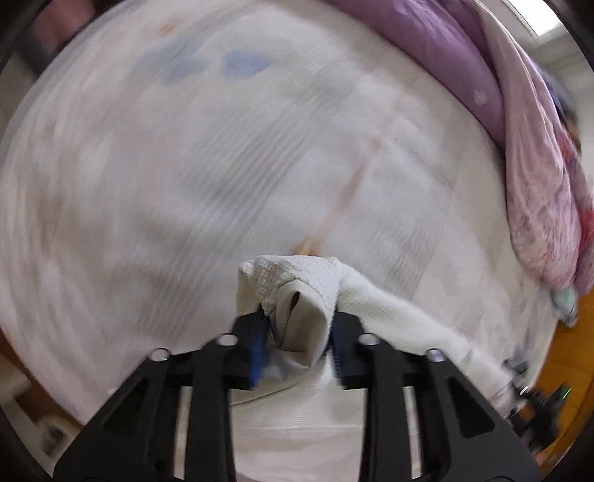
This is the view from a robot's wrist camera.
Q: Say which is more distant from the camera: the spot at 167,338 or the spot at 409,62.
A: the spot at 409,62
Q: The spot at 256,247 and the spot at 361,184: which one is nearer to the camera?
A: the spot at 256,247
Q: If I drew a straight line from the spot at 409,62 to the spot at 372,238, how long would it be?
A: 38.5 centimetres
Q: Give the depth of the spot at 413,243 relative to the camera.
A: 31.5 centimetres
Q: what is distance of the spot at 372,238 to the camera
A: 30.4 centimetres
